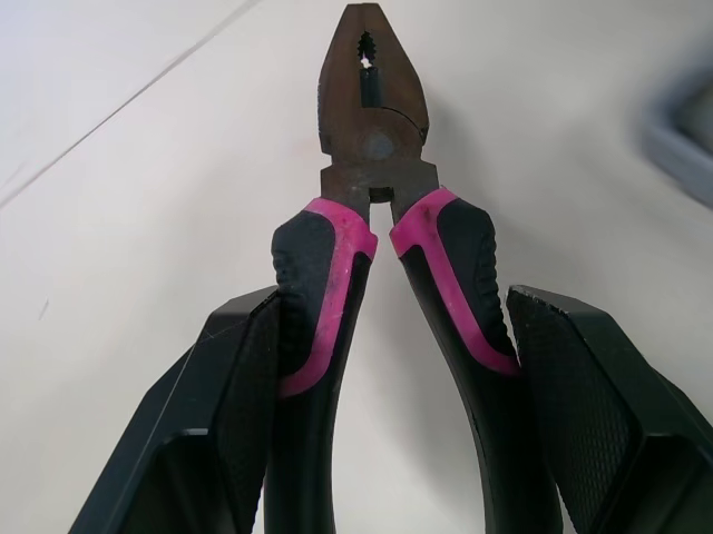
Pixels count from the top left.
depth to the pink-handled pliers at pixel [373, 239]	0.102 meters
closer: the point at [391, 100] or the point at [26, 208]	The point at [391, 100]
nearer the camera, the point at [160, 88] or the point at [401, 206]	The point at [401, 206]
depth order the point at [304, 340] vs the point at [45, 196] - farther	The point at [45, 196]
